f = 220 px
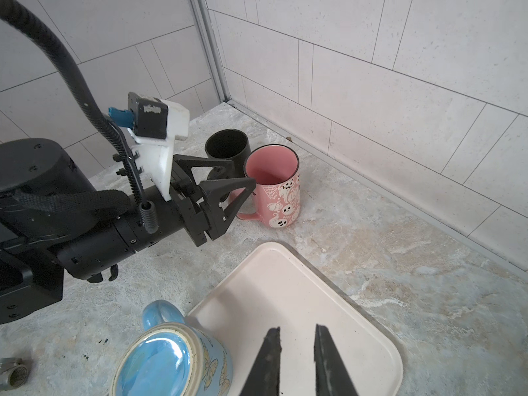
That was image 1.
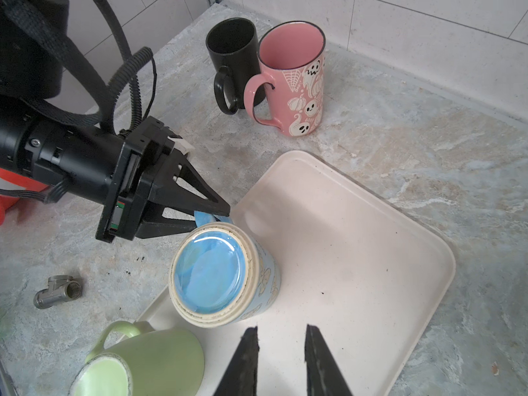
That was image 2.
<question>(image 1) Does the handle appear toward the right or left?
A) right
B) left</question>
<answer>B</answer>
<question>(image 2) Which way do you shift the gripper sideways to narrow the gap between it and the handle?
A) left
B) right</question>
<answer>A</answer>
